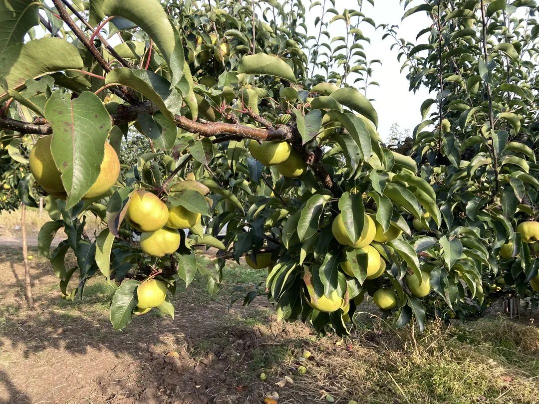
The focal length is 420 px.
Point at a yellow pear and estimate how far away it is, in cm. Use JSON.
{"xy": [54, 174], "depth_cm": 46.0}
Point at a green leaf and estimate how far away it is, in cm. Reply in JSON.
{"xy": [78, 139], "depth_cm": 39.8}
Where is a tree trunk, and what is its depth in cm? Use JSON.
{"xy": [26, 256], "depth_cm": 270.4}
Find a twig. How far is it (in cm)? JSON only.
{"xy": [173, 174], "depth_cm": 65.6}
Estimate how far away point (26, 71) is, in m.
0.444
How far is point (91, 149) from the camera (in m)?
0.400
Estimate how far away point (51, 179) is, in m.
0.463
